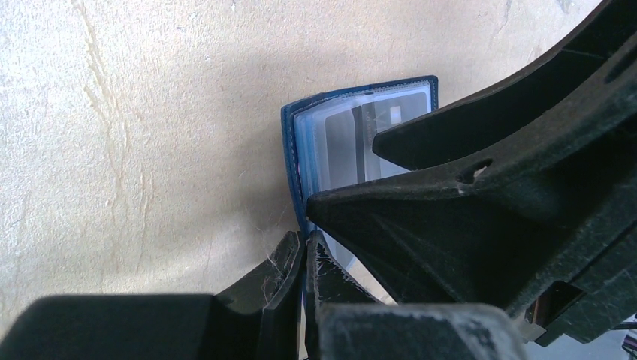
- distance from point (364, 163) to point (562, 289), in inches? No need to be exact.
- 5 inches
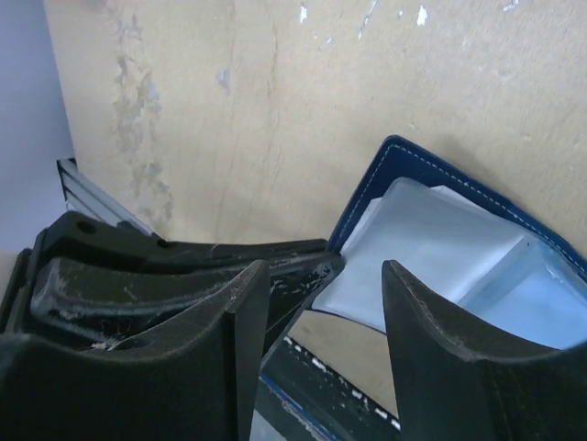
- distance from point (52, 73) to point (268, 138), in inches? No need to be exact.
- 17 inches
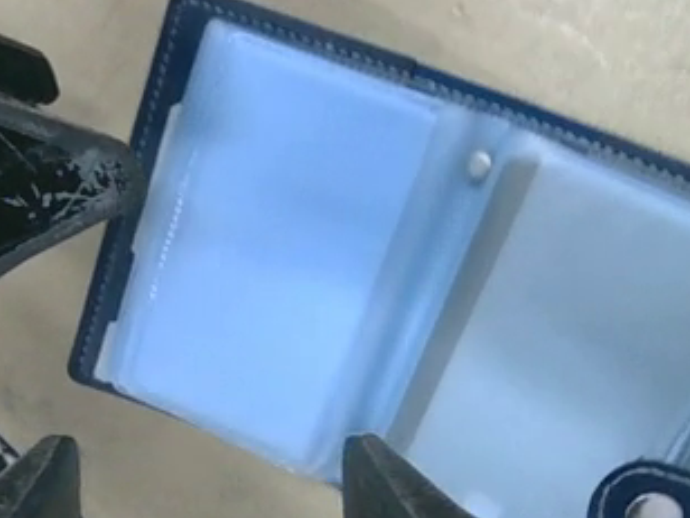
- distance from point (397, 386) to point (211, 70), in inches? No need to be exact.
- 3 inches
